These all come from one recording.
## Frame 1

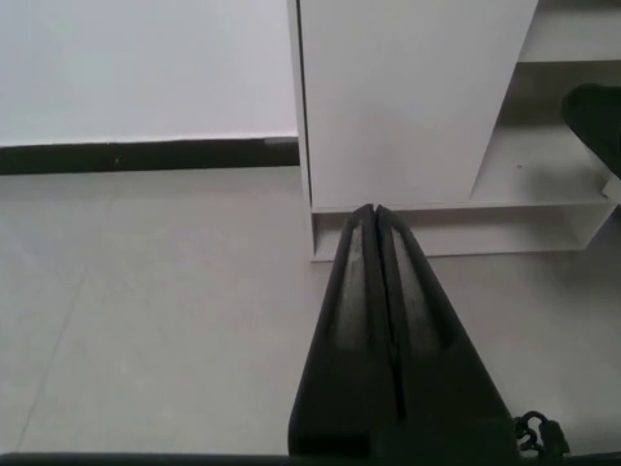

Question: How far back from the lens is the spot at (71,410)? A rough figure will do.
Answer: 492 mm

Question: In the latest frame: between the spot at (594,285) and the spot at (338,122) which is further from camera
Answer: The spot at (594,285)

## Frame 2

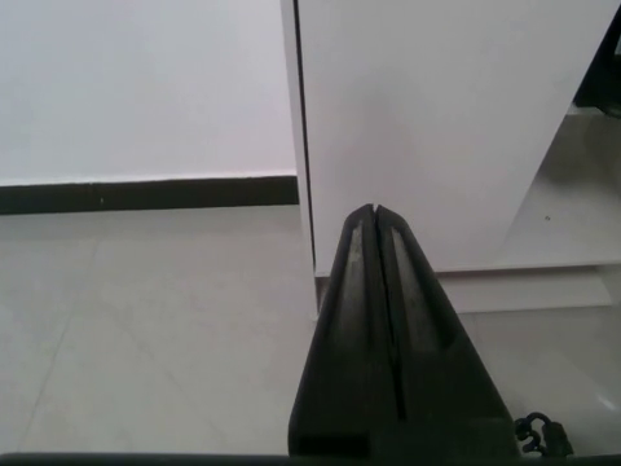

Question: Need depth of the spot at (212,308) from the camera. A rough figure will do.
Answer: 546 mm

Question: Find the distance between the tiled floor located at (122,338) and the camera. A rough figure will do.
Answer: 528 mm

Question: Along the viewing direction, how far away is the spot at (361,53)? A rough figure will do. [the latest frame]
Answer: 261 mm

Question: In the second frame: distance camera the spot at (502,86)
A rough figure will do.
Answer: 280 mm

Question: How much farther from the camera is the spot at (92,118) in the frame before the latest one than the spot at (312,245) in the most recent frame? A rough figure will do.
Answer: 232 mm

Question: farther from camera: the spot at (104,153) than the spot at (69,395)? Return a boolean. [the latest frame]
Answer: True

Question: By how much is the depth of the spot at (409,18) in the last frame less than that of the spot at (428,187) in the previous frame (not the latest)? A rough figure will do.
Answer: 239 mm

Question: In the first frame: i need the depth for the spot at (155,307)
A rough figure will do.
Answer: 562 mm

